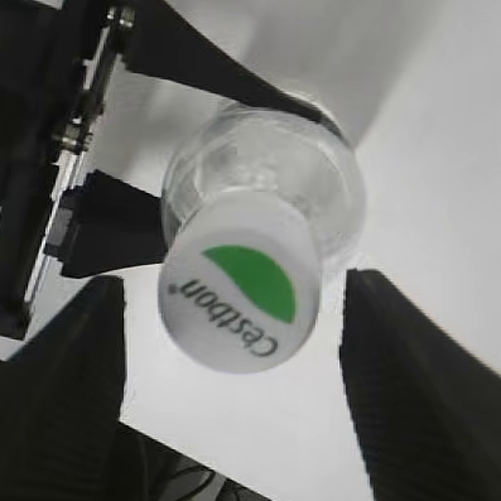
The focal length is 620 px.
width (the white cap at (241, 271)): 2.8 cm.
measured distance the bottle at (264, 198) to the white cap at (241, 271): 1.7 cm.
